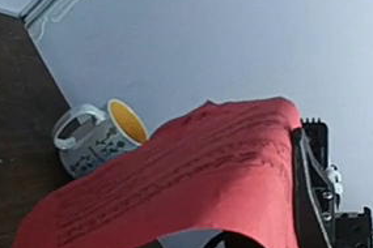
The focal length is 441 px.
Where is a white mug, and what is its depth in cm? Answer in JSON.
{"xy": [97, 133], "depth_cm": 61.2}
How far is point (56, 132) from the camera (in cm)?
59.8
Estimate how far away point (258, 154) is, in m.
0.204
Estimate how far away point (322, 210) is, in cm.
28.0
